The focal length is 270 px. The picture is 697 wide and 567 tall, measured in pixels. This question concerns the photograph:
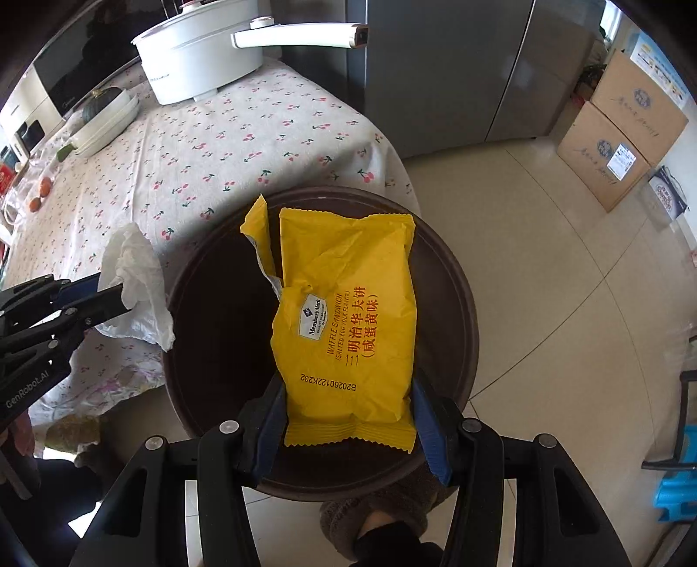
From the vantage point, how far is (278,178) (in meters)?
0.208

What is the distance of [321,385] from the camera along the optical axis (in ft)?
0.366

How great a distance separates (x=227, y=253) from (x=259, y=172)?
0.082 meters

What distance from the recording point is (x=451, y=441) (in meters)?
0.070

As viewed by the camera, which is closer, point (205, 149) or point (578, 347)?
point (205, 149)

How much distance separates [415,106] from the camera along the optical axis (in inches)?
16.53

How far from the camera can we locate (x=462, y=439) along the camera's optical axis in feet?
0.232

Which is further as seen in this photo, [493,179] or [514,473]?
[493,179]

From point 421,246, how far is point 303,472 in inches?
8.28

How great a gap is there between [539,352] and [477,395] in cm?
18.0

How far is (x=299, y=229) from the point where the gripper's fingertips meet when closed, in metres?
0.083

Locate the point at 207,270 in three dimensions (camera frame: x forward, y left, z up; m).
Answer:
(0.222, 0.133, 0.034)

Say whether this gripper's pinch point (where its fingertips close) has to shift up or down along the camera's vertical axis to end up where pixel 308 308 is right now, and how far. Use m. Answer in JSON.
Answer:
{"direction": "up", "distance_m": 0.036}

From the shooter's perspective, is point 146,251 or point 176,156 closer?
point 146,251

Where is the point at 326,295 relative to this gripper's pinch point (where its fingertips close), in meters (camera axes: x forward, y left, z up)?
(0.006, 0.013, 0.042)

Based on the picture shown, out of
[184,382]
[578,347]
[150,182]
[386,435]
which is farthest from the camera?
[578,347]

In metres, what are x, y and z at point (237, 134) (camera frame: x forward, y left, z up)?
(0.233, 0.125, 0.191)

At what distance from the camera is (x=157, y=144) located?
0.247 m

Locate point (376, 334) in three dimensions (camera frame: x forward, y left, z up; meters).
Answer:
(0.125, -0.012, -0.013)

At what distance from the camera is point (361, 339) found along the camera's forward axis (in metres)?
0.125

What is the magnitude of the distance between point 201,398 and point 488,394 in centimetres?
47.1

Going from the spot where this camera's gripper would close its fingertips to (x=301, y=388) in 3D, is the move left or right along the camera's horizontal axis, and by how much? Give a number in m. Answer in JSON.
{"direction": "left", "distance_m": 0.022}

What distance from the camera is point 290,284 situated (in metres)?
0.133

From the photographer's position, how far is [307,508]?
383 mm

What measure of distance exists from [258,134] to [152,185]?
0.422 ft

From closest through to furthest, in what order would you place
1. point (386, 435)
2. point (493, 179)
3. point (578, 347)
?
point (386, 435), point (578, 347), point (493, 179)

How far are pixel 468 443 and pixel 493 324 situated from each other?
486mm
